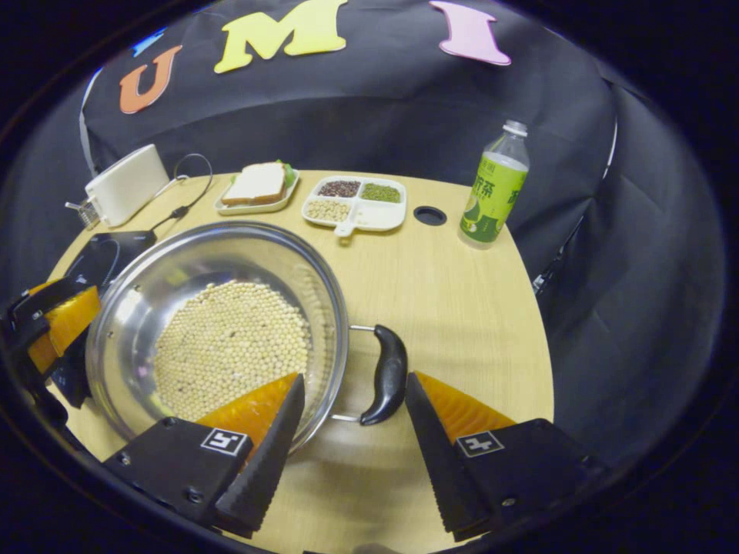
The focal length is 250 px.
Prompt: The steel pot near (168, 269) is how far from the camera?
Response: 22.5cm.

Prompt: please estimate depth for the green bottle near (493, 189)
Response: 25.9cm.

Prompt: In this picture, how far from the camera is the point at (448, 156)?
Response: 54.1cm.

Prompt: The point at (238, 141) is how far from the camera?
Response: 52.7cm.

Prompt: Figure out whether the point at (199, 388) or the point at (274, 435) is nearer the camera.
Response: The point at (274, 435).

